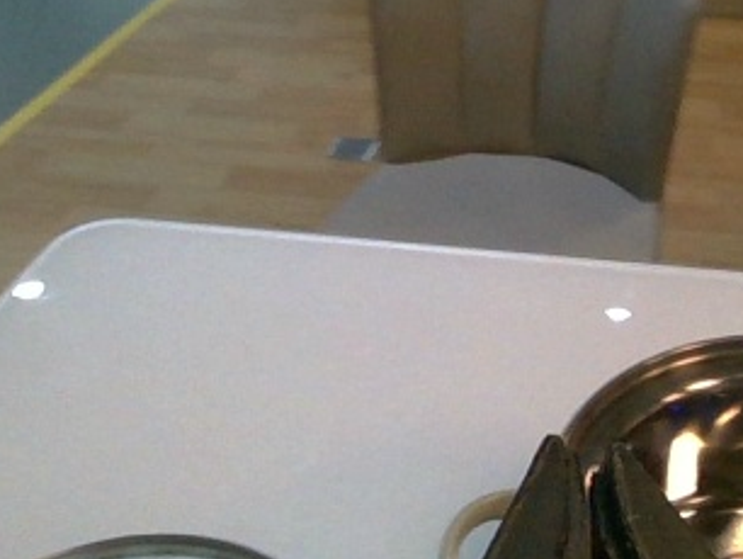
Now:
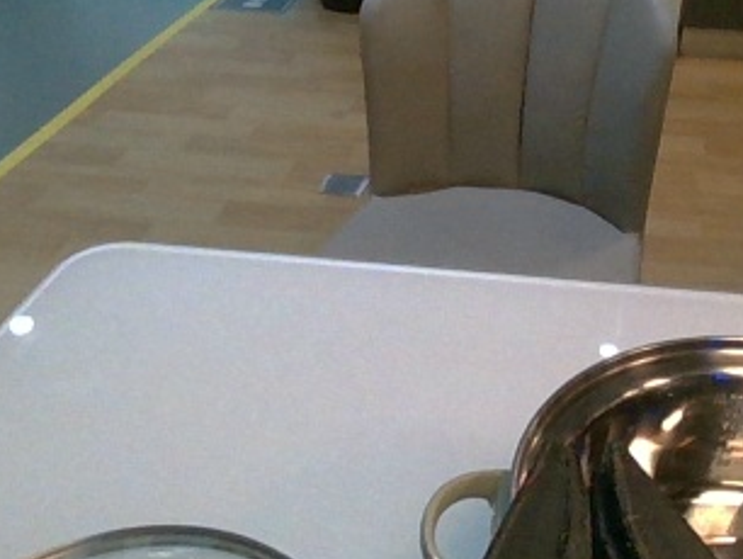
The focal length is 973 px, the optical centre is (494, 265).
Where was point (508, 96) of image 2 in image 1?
[523, 59]
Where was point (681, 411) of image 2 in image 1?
[728, 415]
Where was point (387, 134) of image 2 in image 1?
[397, 99]
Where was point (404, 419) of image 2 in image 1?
[418, 413]
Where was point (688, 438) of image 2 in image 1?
[740, 444]
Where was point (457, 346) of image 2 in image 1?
[474, 332]
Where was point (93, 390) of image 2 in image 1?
[85, 380]
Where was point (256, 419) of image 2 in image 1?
[259, 412]
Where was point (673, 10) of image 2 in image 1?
out of view
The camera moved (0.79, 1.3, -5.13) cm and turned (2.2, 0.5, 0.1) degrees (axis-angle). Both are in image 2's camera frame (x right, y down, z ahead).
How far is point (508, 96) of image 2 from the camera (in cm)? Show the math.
In image 1: (523, 59)
Lens distortion: small
Corrected for the turn = (523, 59) rotated by (-2.2, -0.5, -0.1) degrees = (514, 98)
Parallax in x = 514 - 508 = 6 px, too small to triangulate
Estimated depth ≈ 154.1 cm
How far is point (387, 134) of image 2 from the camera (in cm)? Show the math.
In image 1: (397, 99)
Lens distortion: small
Corrected for the turn = (397, 99) rotated by (-2.2, -0.5, -0.1) degrees = (389, 137)
Parallax in y = 137 - 134 = 3 px, too small to triangulate
Estimated depth ≈ 151.6 cm
